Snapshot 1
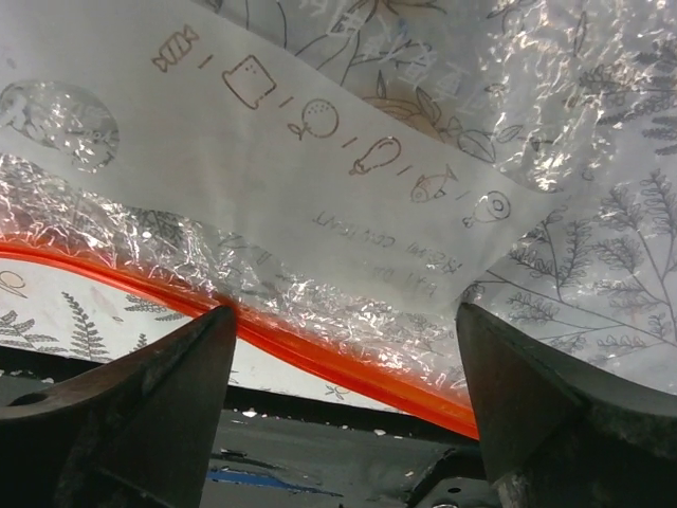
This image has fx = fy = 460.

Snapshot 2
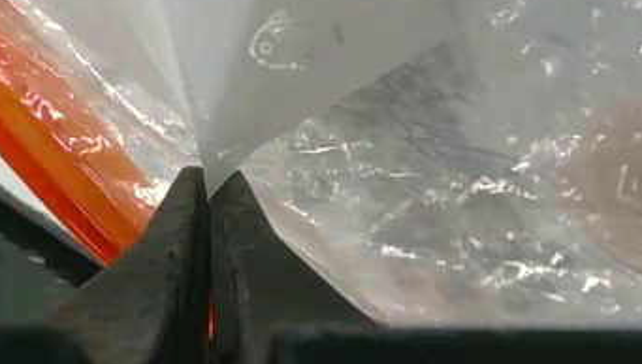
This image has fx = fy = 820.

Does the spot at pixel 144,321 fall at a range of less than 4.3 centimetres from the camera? no
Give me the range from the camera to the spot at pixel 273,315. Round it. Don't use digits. eight centimetres
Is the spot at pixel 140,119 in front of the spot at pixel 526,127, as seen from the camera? no
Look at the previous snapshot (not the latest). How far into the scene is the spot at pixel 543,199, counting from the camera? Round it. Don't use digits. twelve centimetres
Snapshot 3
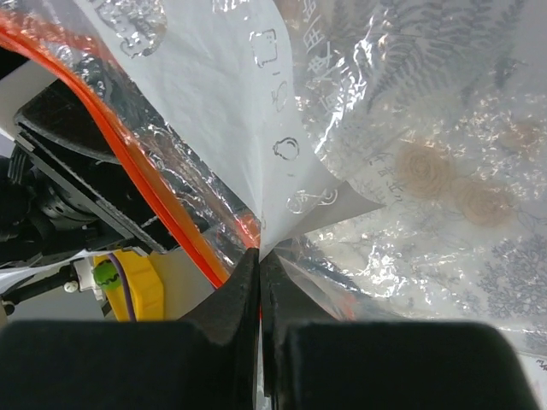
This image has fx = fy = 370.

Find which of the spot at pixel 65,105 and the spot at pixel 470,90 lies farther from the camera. the spot at pixel 470,90
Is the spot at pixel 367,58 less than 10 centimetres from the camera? no
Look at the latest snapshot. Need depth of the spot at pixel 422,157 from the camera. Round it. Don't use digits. twenty-three centimetres
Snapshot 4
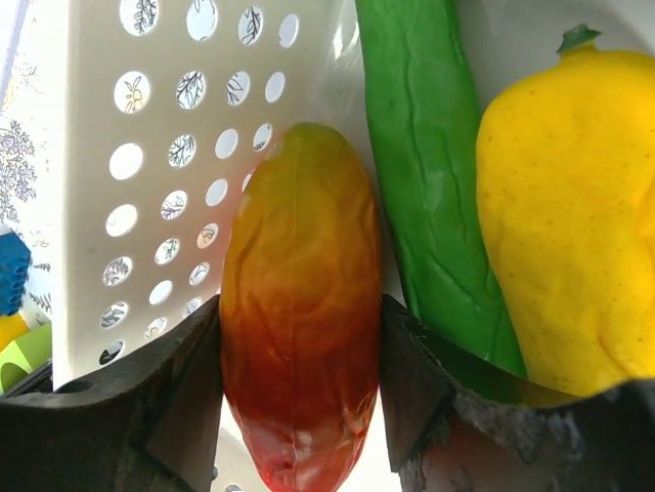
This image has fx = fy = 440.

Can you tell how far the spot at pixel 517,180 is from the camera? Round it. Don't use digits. eight centimetres
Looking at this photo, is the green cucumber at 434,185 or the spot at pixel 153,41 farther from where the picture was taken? the green cucumber at 434,185
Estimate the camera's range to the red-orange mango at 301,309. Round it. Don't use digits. eleven centimetres
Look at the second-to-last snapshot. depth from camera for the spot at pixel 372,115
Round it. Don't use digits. twenty-six centimetres
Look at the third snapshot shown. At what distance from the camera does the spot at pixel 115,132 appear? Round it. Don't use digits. fifteen centimetres
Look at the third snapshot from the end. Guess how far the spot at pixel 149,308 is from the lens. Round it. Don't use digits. eight centimetres
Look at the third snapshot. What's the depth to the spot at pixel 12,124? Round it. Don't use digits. seventeen centimetres
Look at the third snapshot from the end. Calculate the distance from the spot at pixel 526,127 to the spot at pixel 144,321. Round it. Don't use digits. twelve centimetres
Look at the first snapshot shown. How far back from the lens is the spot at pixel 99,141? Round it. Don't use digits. eleven centimetres
